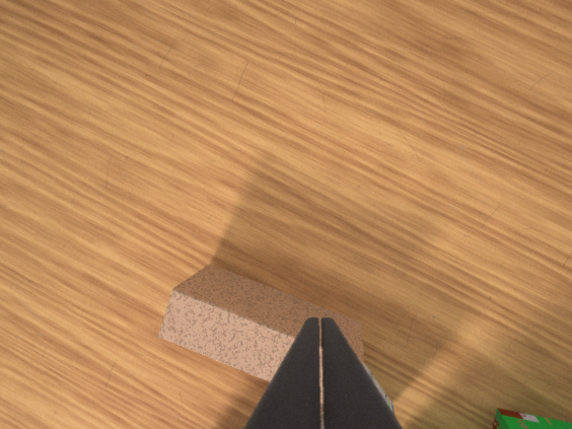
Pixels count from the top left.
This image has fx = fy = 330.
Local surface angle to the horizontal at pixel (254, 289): 90 deg
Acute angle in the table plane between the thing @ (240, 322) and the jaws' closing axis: 20 deg
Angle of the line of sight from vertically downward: 14 deg
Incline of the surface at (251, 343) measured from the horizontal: 0 deg
